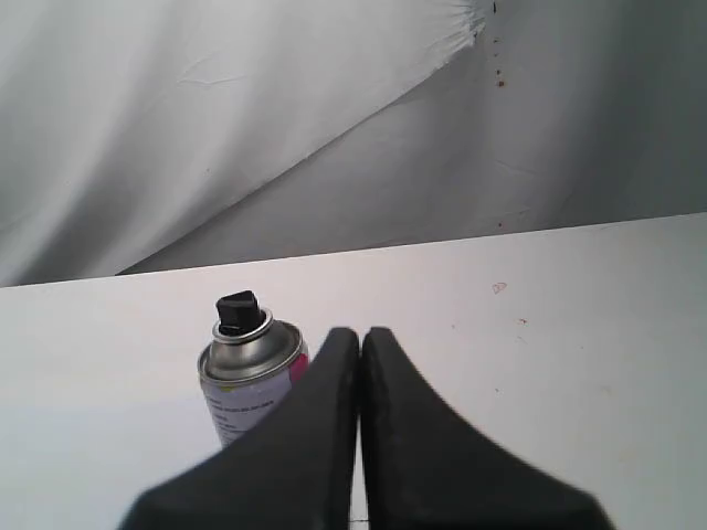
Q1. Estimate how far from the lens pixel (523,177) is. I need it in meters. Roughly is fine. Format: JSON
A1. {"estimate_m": 0.95}

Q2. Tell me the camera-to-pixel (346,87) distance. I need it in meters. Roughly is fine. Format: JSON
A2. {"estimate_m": 0.89}

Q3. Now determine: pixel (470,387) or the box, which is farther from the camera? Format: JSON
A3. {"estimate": null}

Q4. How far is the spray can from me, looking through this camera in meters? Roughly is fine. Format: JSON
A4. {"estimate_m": 0.28}

